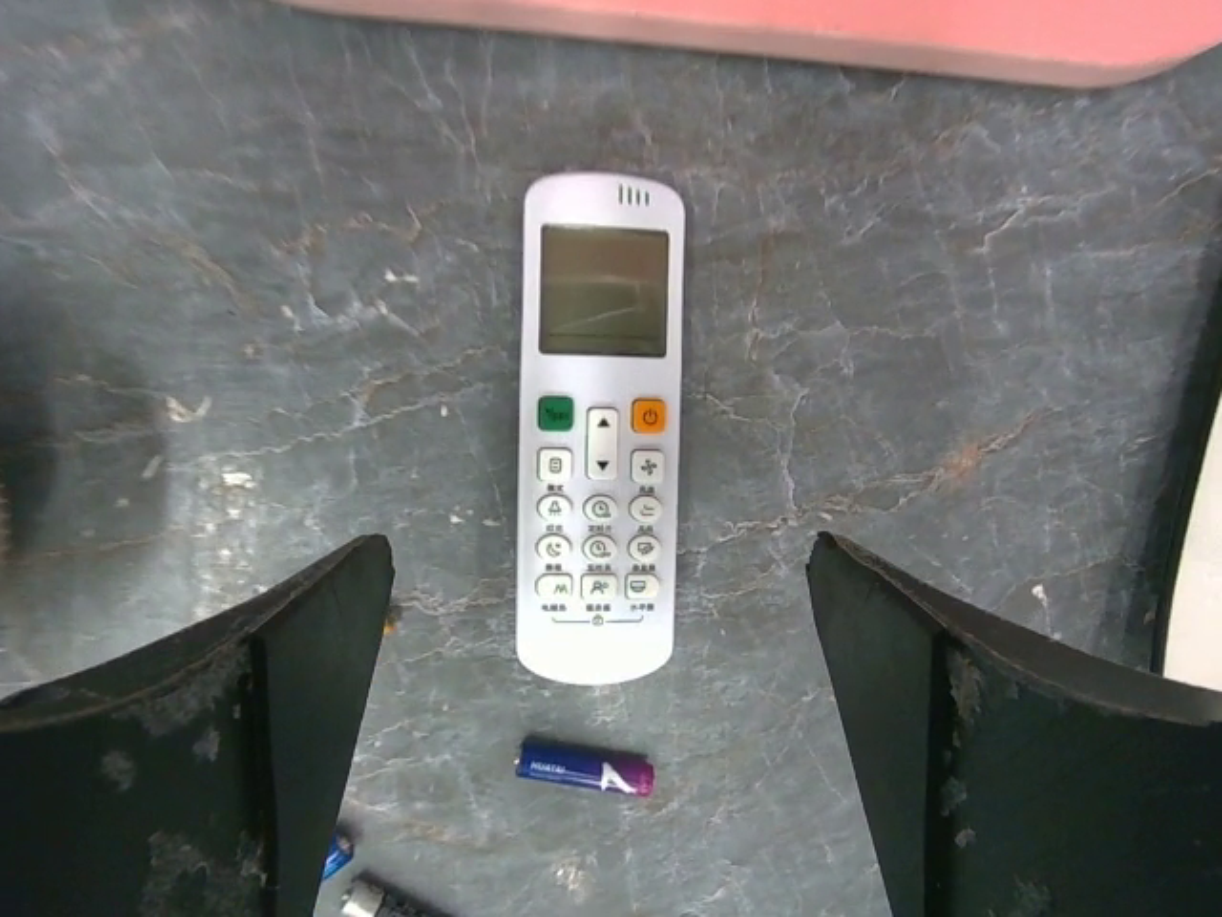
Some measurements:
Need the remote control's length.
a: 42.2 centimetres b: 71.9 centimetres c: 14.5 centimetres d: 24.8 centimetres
c
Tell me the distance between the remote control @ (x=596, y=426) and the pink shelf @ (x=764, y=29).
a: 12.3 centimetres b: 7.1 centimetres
a
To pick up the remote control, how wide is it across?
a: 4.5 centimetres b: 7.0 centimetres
a
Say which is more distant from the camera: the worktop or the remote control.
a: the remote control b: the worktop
b
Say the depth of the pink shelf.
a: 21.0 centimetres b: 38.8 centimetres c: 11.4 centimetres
a
